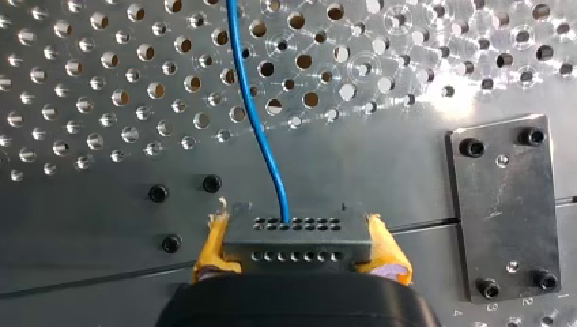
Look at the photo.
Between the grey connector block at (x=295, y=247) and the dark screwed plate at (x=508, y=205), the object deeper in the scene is the dark screwed plate.
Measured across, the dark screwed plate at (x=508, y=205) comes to 5 centimetres.
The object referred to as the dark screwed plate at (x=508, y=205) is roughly 10 centimetres long.
